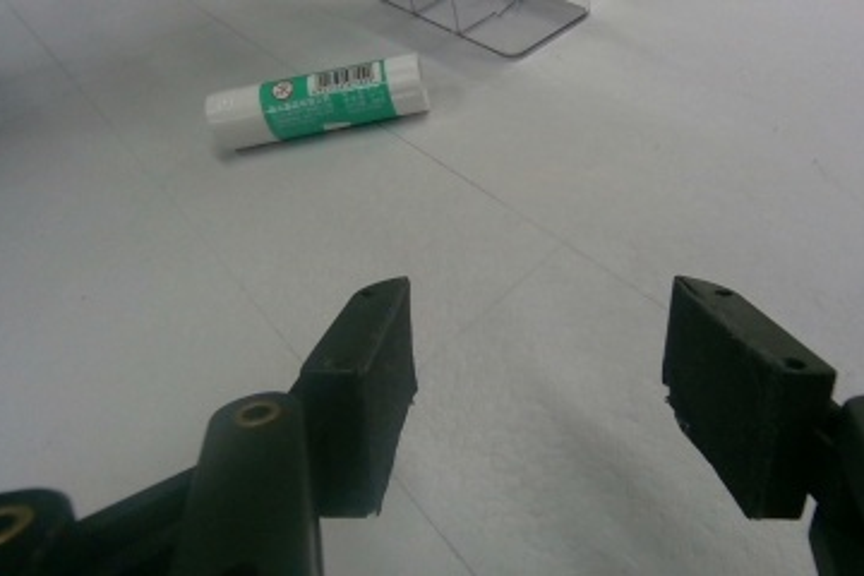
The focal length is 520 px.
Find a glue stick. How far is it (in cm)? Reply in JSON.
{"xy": [286, 109], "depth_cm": 22.6}
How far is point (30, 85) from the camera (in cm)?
31.8
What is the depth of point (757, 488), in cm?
7.2
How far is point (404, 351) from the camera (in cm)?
9.7
